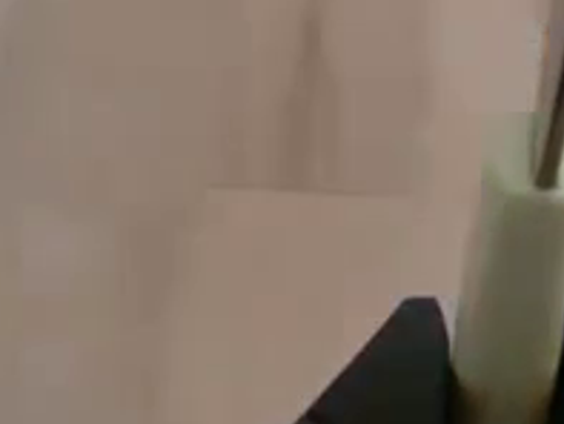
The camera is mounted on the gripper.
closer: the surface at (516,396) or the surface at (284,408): the surface at (516,396)
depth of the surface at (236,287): 178 millimetres
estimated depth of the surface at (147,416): 169 millimetres
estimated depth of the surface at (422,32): 200 millimetres
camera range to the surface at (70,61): 203 millimetres
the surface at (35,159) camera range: 193 millimetres
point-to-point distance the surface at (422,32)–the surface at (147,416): 98 millimetres
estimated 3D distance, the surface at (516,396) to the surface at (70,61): 145 millimetres
